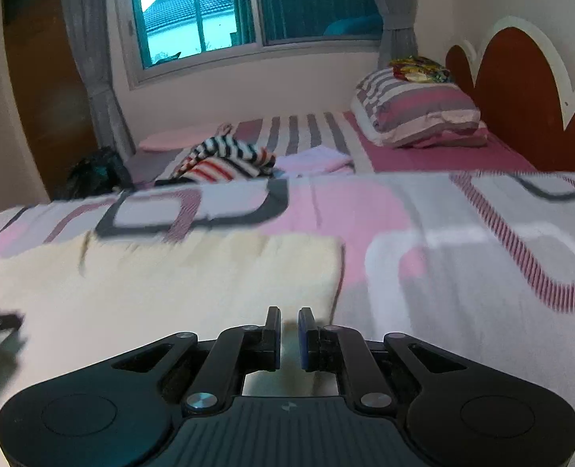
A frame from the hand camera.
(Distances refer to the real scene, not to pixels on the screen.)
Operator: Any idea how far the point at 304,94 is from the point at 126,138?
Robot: 1.21m
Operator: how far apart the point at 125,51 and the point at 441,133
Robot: 1.91m
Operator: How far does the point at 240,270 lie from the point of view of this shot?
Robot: 0.23m
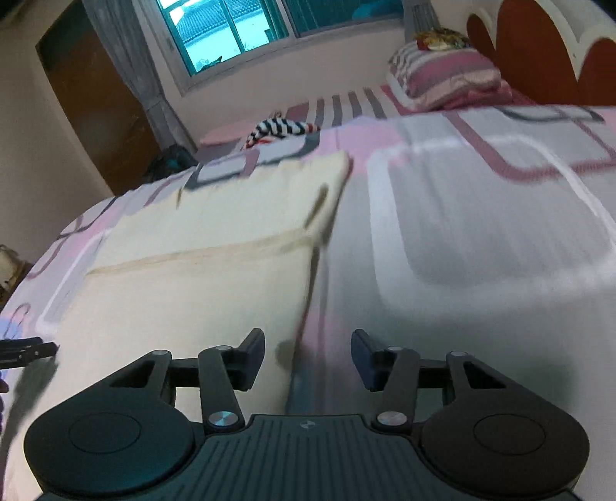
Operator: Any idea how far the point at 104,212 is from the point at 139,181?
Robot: 1.95m
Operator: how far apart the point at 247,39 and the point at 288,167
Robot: 1.85m
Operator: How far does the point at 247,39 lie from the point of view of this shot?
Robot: 1.48m
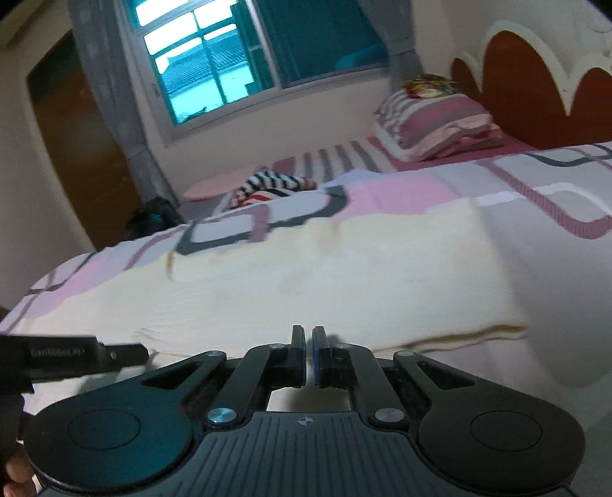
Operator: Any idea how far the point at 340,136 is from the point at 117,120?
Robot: 1.54m
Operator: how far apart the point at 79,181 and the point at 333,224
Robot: 2.51m
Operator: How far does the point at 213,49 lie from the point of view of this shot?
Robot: 1.46m
